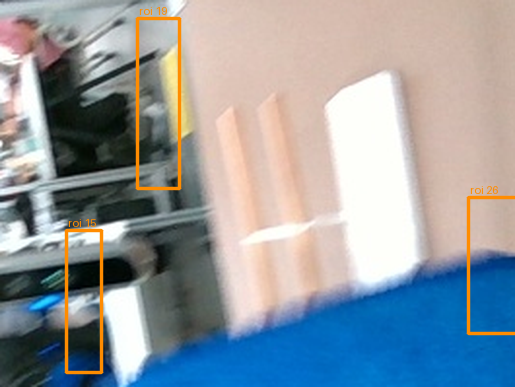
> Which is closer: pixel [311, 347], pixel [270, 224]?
Pixel [311, 347]
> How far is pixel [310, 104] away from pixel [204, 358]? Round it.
59 centimeters
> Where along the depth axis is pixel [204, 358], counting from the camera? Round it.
25 centimeters
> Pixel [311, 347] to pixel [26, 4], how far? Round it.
101 centimeters
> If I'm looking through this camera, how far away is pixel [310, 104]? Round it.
82 centimeters
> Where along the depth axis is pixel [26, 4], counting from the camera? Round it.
113 centimeters
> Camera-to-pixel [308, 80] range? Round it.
81 centimeters
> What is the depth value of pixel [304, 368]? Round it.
25 centimeters
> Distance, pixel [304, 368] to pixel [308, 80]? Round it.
60 centimeters
